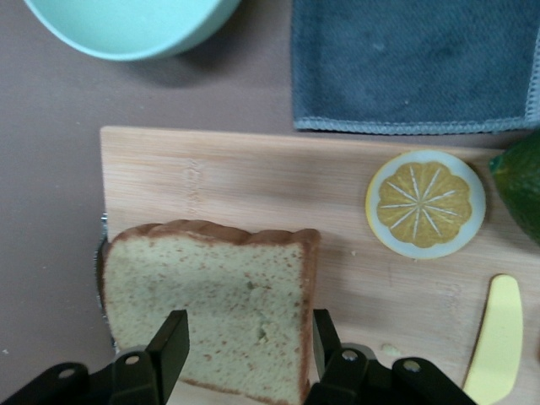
The axial distance from the jaws to the wooden board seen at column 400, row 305 is 23 mm.
Taken left-right from the claw, the lemon slice seen at column 426, row 197 is located 91 mm to the right.
In image space, the end effector points at the lemon slice seen at column 426, row 197 after moving up.
Along the camera's viewing axis, the lemon slice seen at column 426, row 197 is 169 mm out.
